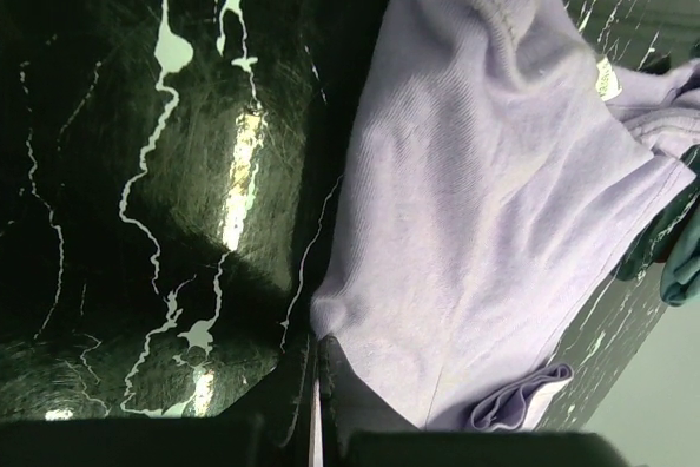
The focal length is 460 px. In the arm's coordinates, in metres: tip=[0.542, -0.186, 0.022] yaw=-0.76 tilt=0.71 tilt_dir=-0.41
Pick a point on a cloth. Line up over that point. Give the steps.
Cloth: pixel (680, 278)
Spot straight below the gripper: (309, 331)
Offset right in the picture ≈ 0.409 m
Offset up in the picture ≈ -0.144 m (measured parallel to the ground, though from here the point appears above the landing spot)
Picture right, in the arm's axes = (cos(yaw), sin(yaw)) = (cos(-0.76), sin(-0.76)) = (0.725, -0.689)
Picture up, in the arm's axes = (-sin(yaw), cos(yaw)) = (0.689, 0.725)
Move = offset right × picture right + offset up × picture up = 0.409 × (0.725, -0.689) + (-0.144) × (0.689, 0.725) = (0.197, -0.386) m
New position = tip + move = (0.542, -0.186) + (0.197, -0.386) = (0.739, -0.572) m
Distance to move = √(0.197² + (-0.386)²) = 0.433 m
Lined up before the move (within 0.02 m)? 0.433 ≥ 0.02, so no
